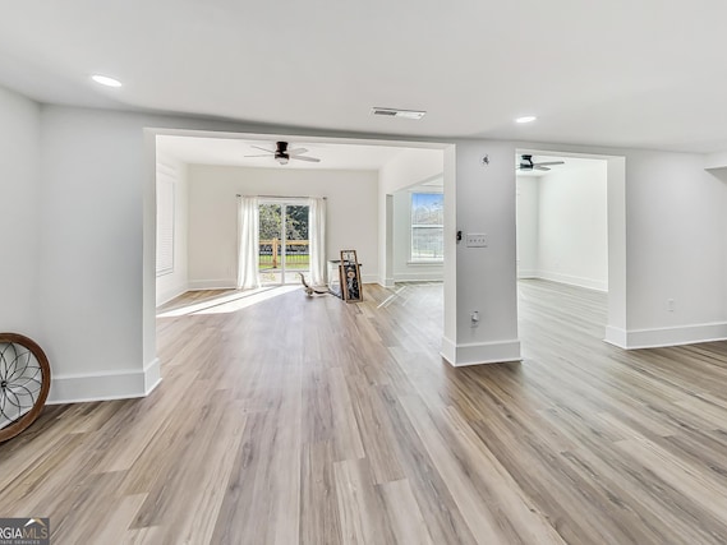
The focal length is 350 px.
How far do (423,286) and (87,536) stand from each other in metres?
7.48

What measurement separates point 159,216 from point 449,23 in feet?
21.0

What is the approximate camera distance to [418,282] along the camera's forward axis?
9.07 m

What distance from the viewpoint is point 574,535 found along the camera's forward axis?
141 centimetres

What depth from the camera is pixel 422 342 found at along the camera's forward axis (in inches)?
161

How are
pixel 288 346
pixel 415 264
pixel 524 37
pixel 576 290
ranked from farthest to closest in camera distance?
pixel 415 264 > pixel 576 290 > pixel 288 346 > pixel 524 37

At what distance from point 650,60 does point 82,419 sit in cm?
404

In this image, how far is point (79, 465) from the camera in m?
1.96

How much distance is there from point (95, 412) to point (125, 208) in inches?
58.1

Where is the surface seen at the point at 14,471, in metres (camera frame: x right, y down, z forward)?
(-1.81, 1.04, 1.91)

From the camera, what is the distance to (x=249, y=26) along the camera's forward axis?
5.18 feet

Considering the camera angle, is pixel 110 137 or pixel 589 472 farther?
pixel 110 137

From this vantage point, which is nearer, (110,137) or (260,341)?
(110,137)

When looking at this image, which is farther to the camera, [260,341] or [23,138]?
[260,341]

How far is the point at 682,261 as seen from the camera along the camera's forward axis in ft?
12.7

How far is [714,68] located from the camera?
1.85 metres

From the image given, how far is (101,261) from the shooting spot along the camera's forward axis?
8.91 feet

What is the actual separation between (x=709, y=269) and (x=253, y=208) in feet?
25.6

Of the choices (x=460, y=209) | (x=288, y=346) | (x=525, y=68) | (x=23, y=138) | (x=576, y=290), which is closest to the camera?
(x=525, y=68)

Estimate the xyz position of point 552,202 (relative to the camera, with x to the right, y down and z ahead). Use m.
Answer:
(4.92, -1.82, 8.96)

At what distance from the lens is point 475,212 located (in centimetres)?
338

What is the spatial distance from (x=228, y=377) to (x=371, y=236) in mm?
5939

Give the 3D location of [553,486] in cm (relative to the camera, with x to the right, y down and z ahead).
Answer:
(93, 105, 169)
